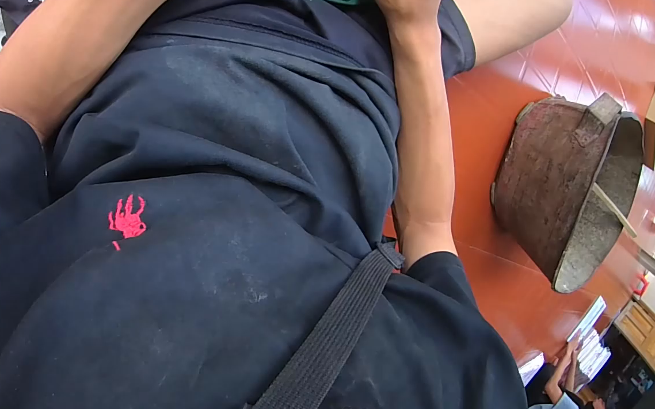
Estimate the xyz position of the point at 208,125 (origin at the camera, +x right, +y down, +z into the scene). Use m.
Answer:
(-0.073, -0.049, 0.206)

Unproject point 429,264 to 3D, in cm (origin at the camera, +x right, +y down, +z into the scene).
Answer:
(10.1, 5.8, 33.3)

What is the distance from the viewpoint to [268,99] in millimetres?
217

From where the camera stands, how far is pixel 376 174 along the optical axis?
0.270 m

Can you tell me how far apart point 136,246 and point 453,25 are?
13.73 inches

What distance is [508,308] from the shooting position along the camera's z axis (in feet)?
3.485

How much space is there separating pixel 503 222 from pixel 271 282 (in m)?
0.619

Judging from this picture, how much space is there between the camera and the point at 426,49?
26.5cm

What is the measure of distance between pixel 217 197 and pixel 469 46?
314 mm

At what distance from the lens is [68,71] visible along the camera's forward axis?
0.586 feet

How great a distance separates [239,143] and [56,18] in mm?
149

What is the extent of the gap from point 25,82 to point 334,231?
250mm

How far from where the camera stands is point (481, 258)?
758 millimetres

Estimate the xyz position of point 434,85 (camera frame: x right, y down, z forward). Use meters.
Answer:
(0.098, -0.100, 0.289)

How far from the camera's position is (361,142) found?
0.253 metres

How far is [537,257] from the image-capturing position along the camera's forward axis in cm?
55.6

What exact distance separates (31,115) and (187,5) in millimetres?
143

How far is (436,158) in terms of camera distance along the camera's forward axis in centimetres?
33.5
